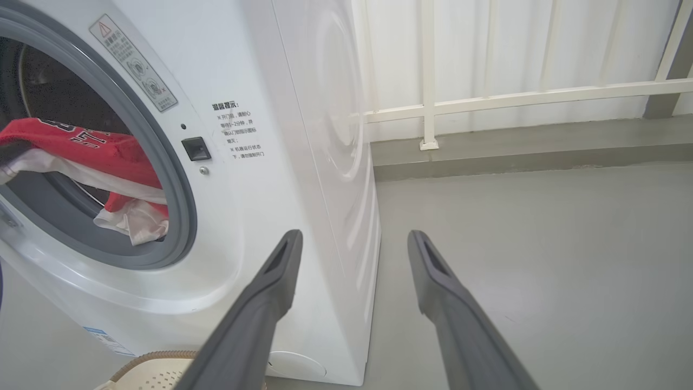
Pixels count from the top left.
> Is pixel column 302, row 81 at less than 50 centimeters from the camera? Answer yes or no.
Yes
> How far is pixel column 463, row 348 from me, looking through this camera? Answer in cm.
~6.3 centimeters
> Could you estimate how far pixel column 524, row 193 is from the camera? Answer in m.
~0.896 meters
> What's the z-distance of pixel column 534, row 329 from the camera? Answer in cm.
~52.6 centimeters
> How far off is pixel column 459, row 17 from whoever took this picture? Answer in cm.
~94.1 centimeters
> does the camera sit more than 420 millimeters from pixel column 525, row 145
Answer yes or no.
Yes
